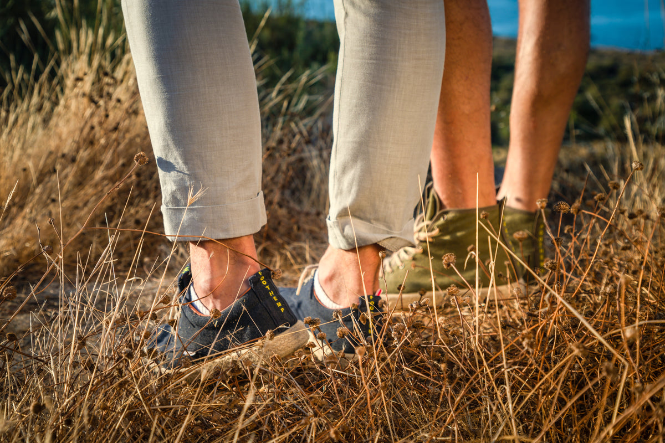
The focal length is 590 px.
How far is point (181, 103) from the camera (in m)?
0.784
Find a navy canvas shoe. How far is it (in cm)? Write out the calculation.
Position in the image: (229, 330)
Endpoints: (148, 346), (295, 317)
Span in pixels = √((295 − 148)² + (346 − 317)²) = 150 px
Physical span ≈ 21.5 cm
Depth = focal length × physical span / span in pixels = 590 × 21.5 / 150 = 84.6 cm
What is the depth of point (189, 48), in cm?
77.4
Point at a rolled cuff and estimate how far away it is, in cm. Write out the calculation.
Position in the image: (215, 220)
Endpoints: (164, 226), (264, 215)
Span in pixels = √((264 − 164)² + (226 − 215)²) = 101 px
Physical span ≈ 13.8 cm
Depth = focal length × physical span / span in pixels = 590 × 13.8 / 101 = 80.6 cm
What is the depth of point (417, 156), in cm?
87.8
